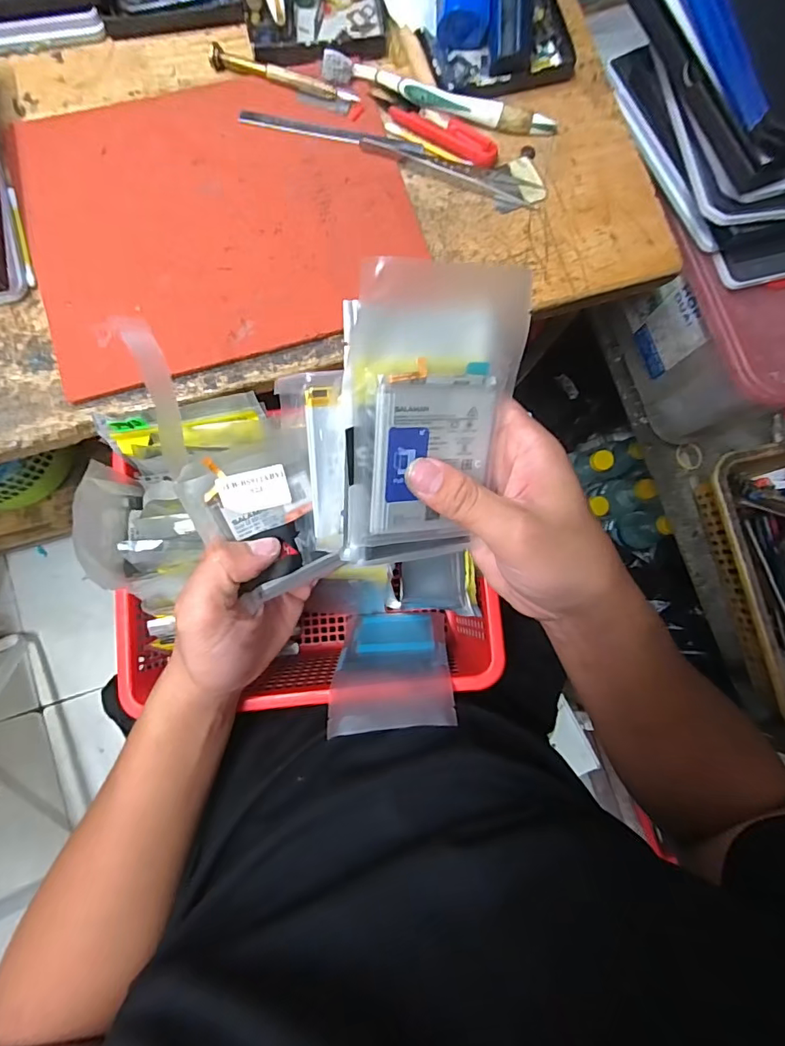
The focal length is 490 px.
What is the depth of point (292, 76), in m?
0.345
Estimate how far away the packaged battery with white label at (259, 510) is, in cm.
27.3
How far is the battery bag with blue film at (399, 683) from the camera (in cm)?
36.1
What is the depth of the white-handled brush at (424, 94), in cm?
35.0
